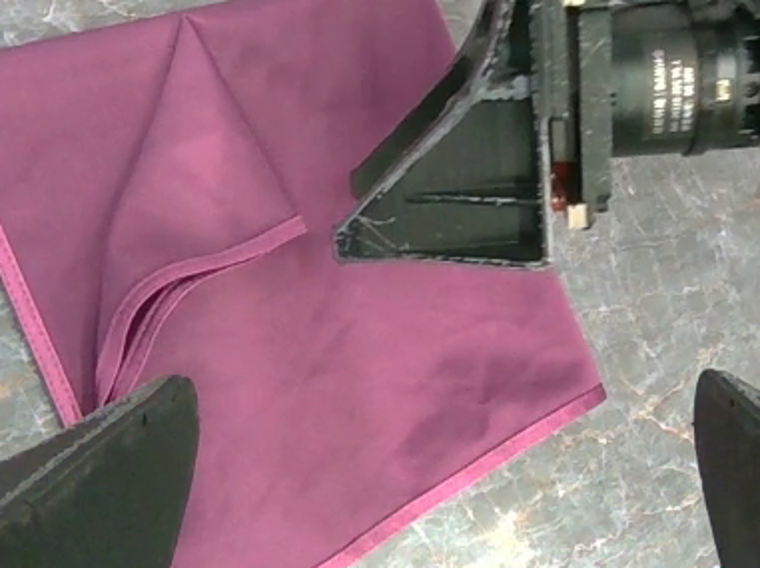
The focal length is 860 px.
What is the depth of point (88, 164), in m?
0.347
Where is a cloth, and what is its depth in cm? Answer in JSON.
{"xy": [160, 140], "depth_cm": 36.3}
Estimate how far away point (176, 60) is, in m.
0.370
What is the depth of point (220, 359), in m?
0.361
